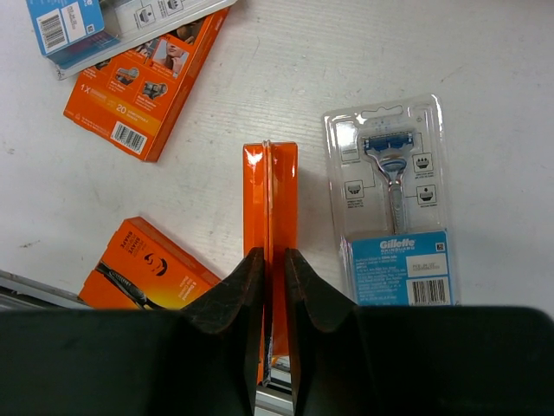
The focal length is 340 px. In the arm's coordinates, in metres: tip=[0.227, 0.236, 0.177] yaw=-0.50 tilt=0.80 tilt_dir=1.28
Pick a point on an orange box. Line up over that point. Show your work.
Orange box: pixel (127, 99)
Where the gripper would land: (268, 249)
Gap right in the picture ~ -0.168 m
Gap up in the picture ~ 0.102 m
Picture right, in the arm's axes = (cos(yaw), sin(yaw)) = (cos(-0.50), sin(-0.50)) = (0.878, -0.479)
Picture up, in the arm's axes = (-sin(yaw), cos(yaw)) = (0.479, 0.878)
Move = gap right * picture right + gap up * picture up = -0.168 * (0.878, -0.479) + 0.102 * (0.479, 0.878) = (-0.099, 0.170) m
Goal = tip + move = (0.227, 0.236) + (-0.099, 0.170) = (0.128, 0.406) m
Length of the move = sqrt((-0.099)**2 + 0.170**2) = 0.197 m
Lined up before the move (within 0.02 m)? 0.197 >= 0.02, so no
